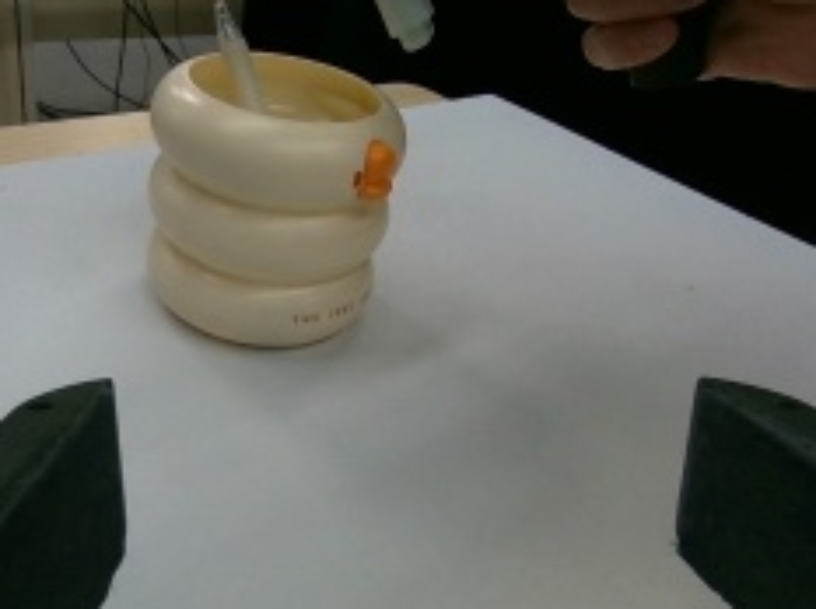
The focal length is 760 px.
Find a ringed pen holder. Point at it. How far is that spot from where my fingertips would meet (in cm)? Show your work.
Where the fingertips would meet: at (407, 418), depth ≈ 11.4 cm
Ringed pen holder: at (267, 180), depth ≈ 27.4 cm
Forward = object depth - fingertip depth = 27.4 - 11.4 = 16.0 cm
Right of the fingertips ≈ -3.7 cm
Down from the fingertips ≈ -7.5 cm
Distance = √(forward² + right² + down²) = √(16.0² + (-3.7)² + (-7.5)²) = 18.1 cm
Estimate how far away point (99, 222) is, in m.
0.39
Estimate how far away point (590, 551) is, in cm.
27.0
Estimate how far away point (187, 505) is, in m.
0.25
